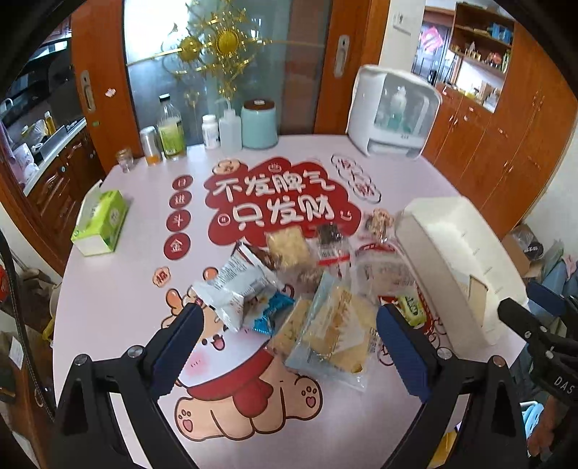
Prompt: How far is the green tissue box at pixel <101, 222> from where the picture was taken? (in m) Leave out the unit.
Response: 0.305

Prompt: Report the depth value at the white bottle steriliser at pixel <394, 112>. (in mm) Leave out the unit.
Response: 511

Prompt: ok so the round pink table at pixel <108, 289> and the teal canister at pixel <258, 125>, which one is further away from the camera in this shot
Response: teal canister

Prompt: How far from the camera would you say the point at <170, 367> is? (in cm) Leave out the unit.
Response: 7.0

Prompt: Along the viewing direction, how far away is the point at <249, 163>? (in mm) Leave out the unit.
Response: 537

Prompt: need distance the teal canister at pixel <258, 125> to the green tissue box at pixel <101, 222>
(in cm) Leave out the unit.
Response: 44.3

